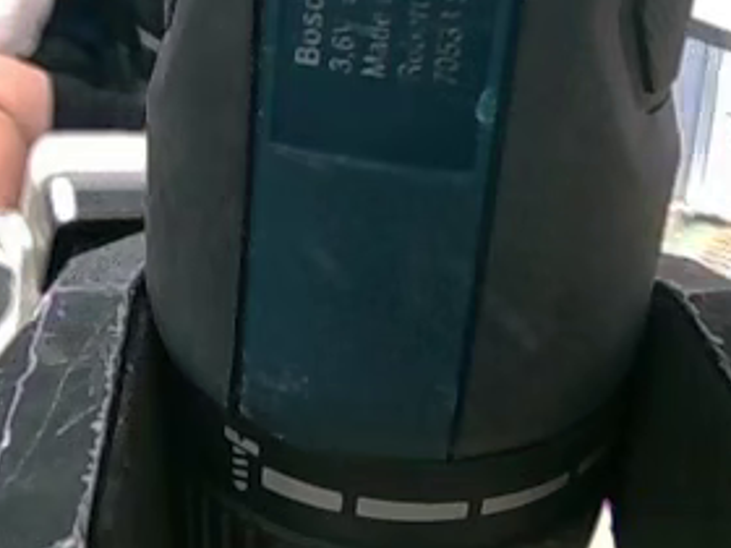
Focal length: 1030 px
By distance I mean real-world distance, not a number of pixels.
pixel (275, 361) to pixel (667, 512) dist	3.1 centimetres
distance between pixel (439, 11) and pixel (682, 330)	3.1 centimetres
pixel (682, 330) z distance from camera	7.6 centimetres
measured depth of pixel (275, 361)	7.0 centimetres
camera range to pixel (672, 421)	7.7 centimetres
pixel (439, 11) camera range	5.9 centimetres
Euclidean pixel (672, 421)–pixel (173, 243)	3.8 centimetres
